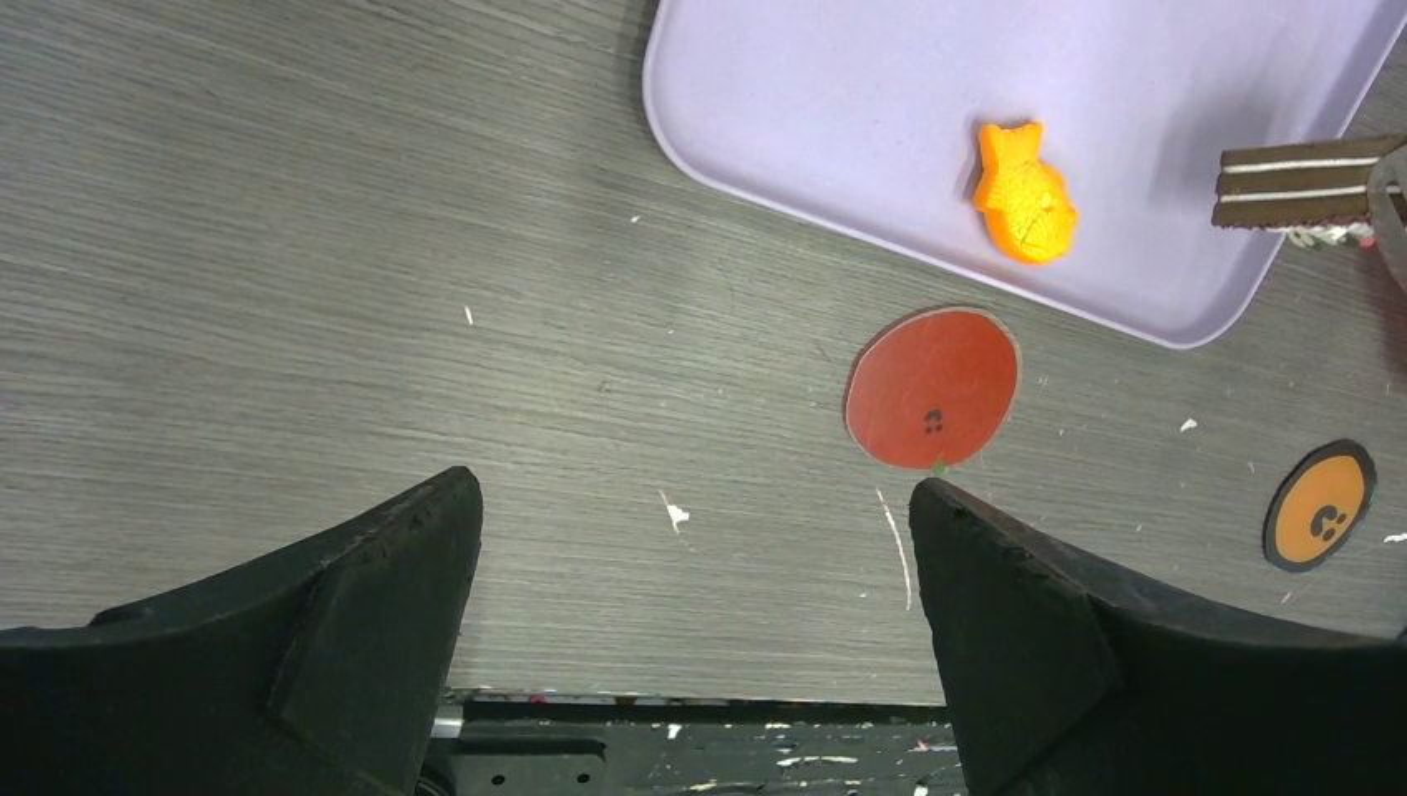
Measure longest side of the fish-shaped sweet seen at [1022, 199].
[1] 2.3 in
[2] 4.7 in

[1] 2.3 in

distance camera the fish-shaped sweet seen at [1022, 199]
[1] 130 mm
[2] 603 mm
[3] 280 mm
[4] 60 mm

[3] 280 mm

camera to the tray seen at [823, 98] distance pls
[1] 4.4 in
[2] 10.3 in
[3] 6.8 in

[2] 10.3 in

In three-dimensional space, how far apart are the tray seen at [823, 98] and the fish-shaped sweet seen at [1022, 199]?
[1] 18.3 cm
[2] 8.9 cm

[2] 8.9 cm

